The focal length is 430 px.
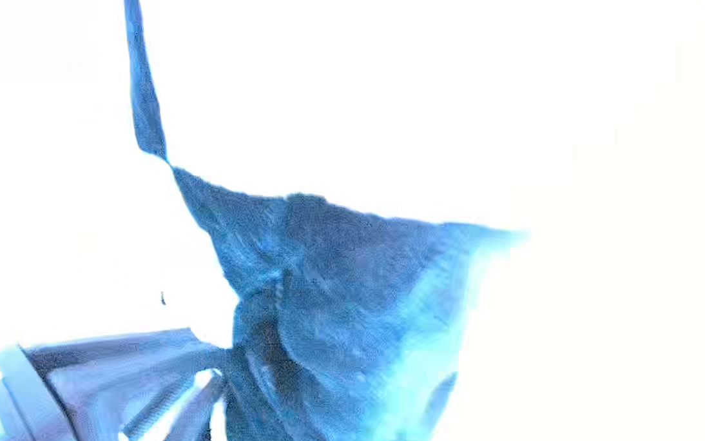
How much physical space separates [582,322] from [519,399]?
48mm

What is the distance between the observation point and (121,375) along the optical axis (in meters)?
0.15

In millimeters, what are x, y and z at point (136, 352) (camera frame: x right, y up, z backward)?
(-88, -50, -164)

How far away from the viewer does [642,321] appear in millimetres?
197

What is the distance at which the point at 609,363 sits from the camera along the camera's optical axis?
20.4 centimetres

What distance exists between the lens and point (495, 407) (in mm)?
221

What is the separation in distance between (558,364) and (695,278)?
62 mm

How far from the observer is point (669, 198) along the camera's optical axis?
182 mm

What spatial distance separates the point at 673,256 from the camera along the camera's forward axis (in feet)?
0.62

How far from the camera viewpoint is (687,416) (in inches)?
8.09

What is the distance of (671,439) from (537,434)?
58 millimetres

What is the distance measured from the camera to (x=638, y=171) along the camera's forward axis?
0.18 metres

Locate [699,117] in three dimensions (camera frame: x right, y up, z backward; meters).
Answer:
(0.123, 0.033, -0.173)

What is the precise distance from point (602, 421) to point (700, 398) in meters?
0.04

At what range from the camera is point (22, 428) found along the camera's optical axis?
4.62 inches

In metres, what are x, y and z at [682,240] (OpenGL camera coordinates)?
(0.130, -0.009, -0.186)

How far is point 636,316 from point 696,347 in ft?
0.09

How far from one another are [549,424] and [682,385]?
58mm
